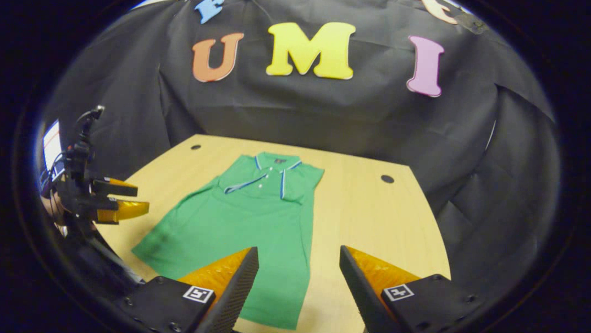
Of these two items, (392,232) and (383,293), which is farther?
(392,232)

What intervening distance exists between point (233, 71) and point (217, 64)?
4.18 inches

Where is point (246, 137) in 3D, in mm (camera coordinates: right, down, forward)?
(-239, -161, 821)

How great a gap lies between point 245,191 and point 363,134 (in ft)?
1.697

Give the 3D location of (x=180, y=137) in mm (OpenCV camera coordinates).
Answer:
(-639, -191, 817)

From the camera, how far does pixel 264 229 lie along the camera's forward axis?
14.89 inches

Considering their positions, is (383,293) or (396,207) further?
(396,207)

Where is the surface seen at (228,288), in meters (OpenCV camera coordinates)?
(-0.040, 0.080, 0.074)

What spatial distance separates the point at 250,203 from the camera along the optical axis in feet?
1.484

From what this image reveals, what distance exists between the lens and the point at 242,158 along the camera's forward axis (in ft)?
2.159

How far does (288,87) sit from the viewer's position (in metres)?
0.655

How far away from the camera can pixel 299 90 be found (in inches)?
25.57

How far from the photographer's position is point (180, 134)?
0.811 metres

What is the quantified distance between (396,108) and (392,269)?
68.3cm

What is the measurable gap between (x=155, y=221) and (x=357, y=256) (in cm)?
49.1

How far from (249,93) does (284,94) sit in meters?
0.163

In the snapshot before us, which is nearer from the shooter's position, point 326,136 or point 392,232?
point 392,232

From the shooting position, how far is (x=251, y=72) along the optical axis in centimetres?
65.0

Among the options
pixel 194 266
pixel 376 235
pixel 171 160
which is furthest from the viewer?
pixel 171 160

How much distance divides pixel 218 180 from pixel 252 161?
167 millimetres

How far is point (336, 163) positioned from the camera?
67.4cm

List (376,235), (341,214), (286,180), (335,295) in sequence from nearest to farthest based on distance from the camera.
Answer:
(335,295) → (376,235) → (341,214) → (286,180)

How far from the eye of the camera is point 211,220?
15.00 inches
